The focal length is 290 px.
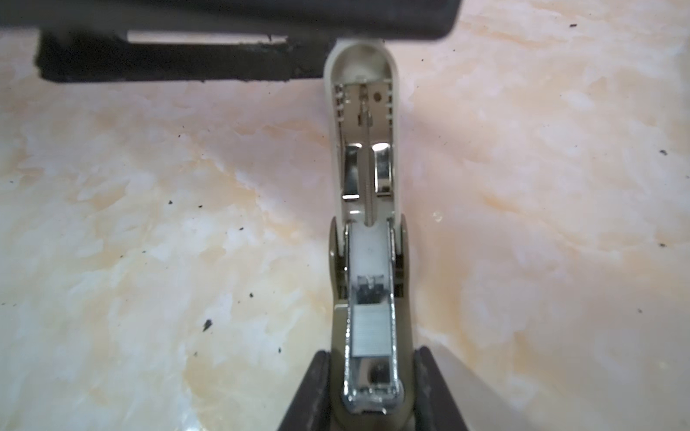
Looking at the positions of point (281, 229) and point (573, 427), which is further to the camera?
point (281, 229)

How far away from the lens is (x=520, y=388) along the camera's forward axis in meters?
0.091

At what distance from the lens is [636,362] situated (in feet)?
0.290

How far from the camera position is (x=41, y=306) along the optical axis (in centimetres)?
13.8

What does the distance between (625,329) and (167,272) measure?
0.179 metres

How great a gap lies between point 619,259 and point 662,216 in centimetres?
3.0

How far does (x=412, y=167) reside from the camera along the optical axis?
0.143m

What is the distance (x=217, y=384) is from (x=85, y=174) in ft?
0.483

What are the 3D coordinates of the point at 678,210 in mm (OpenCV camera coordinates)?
(138, -2, 109)

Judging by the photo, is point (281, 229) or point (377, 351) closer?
point (377, 351)

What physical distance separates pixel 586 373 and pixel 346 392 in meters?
0.077

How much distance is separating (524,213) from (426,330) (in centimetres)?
6.5

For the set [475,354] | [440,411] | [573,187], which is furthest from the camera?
[573,187]

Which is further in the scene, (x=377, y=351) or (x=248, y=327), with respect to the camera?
(x=248, y=327)

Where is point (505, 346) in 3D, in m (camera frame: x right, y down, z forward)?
(0.055, 0.042, 0.098)

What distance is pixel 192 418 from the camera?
105 millimetres

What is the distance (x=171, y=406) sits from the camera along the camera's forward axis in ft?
0.356

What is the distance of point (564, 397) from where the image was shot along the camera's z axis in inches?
3.47

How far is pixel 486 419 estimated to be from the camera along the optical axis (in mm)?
89

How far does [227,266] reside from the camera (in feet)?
0.435

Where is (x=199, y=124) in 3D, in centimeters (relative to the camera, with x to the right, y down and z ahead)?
(-9.0, -5.4, 18.8)

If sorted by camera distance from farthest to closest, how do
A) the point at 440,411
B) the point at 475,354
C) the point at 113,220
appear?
the point at 113,220 > the point at 475,354 > the point at 440,411

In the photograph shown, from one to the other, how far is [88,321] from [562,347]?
181 mm
